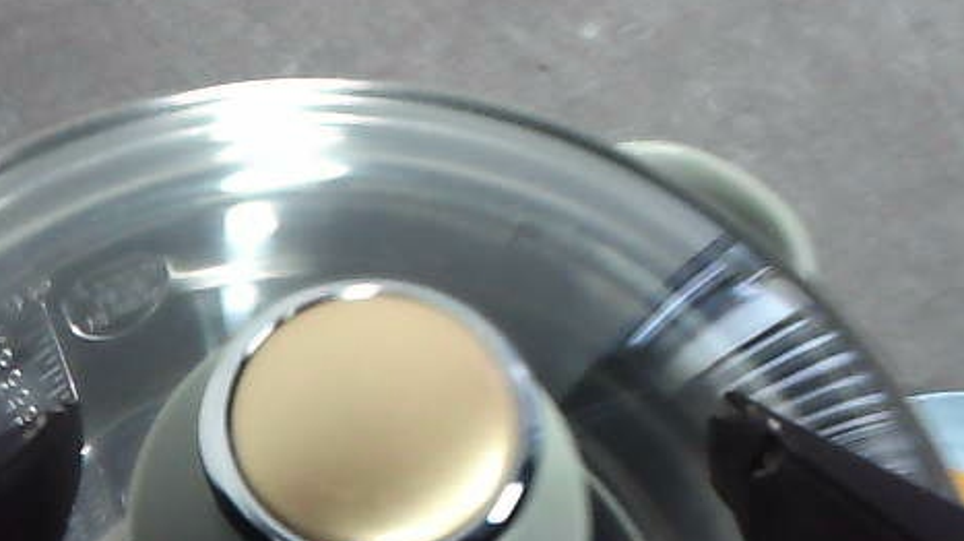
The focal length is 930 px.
In 3D, how far are the fingertips from the knob @ <366, 506>? (Unit: inches) Leave out the unit. 0.5
